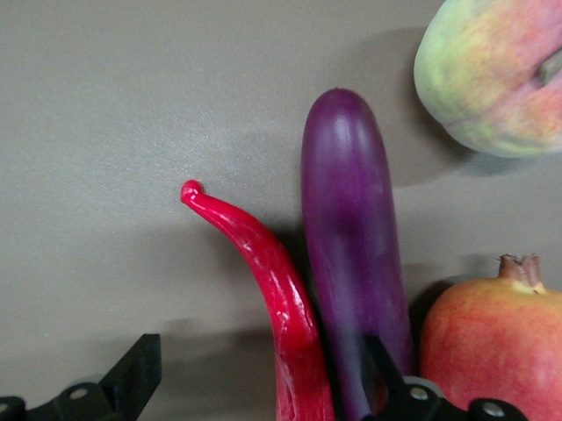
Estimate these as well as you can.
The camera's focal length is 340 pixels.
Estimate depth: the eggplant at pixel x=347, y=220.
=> 13.8 cm.
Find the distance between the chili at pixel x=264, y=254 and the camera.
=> 16.0 cm.
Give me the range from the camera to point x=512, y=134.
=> 13.3 cm.
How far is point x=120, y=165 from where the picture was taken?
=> 16.5 cm.
